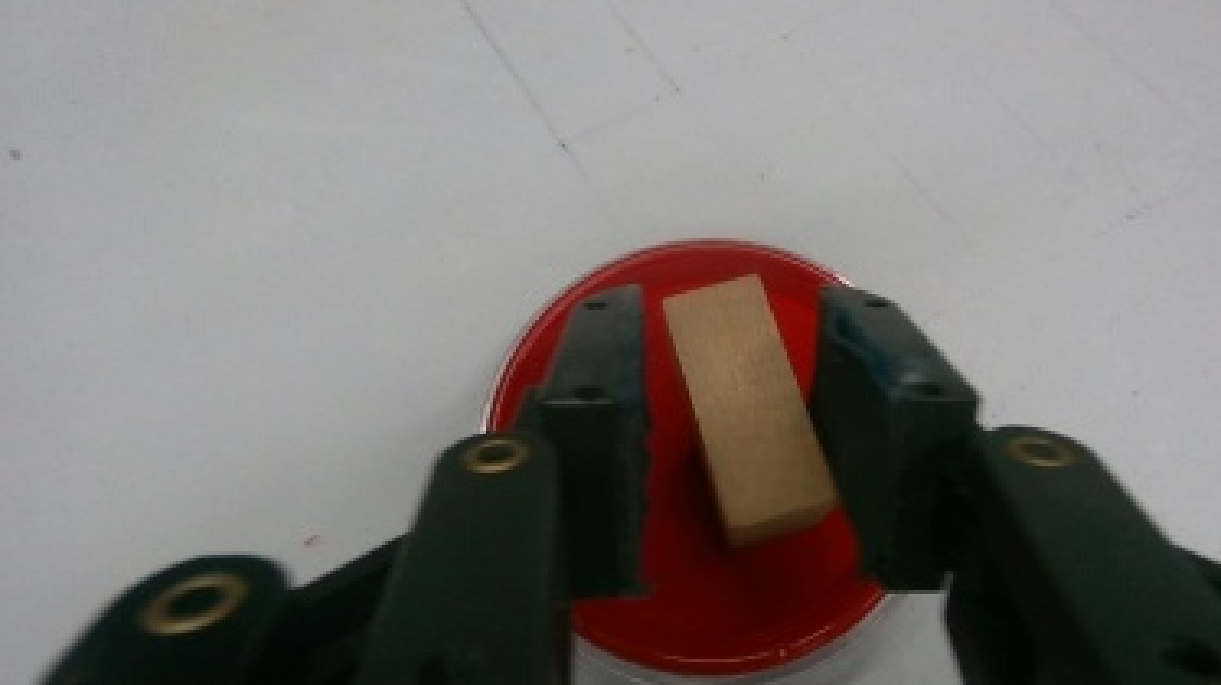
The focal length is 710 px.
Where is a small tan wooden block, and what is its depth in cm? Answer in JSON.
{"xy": [765, 464], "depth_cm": 9.9}
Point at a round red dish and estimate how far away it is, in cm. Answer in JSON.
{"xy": [742, 611], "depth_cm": 11.2}
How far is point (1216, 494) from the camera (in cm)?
12.9
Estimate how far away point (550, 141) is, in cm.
16.3
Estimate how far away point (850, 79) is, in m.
0.166
